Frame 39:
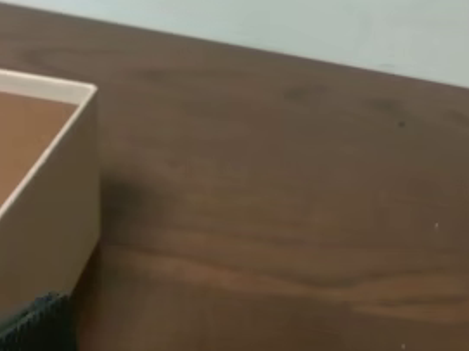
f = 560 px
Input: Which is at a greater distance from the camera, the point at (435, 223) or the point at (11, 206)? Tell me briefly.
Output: I think the point at (435, 223).
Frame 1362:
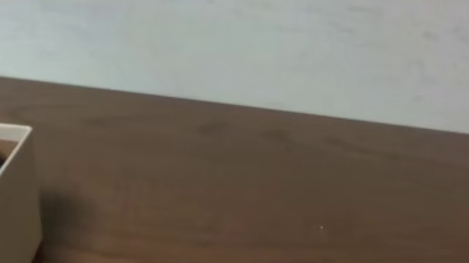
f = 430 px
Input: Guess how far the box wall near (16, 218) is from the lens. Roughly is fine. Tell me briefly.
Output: Looks like 26 cm.
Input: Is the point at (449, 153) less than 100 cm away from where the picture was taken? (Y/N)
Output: Y
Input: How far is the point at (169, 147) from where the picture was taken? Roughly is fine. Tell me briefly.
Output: That's 49 cm.
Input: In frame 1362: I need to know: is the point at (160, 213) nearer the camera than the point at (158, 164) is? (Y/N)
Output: Y
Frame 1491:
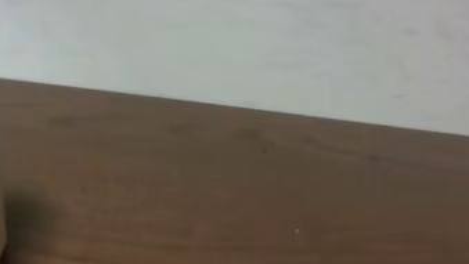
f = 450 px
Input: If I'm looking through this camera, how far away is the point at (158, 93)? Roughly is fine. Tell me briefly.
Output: Around 60 cm.
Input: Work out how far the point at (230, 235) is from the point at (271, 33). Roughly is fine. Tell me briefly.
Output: Around 29 cm.
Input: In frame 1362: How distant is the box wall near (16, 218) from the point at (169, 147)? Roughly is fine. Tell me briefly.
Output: ~24 cm
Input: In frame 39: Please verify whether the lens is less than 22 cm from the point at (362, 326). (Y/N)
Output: N
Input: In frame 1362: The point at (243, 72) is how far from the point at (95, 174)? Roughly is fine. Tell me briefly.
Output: I get 26 cm.
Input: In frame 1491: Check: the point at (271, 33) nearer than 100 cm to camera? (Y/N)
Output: Y
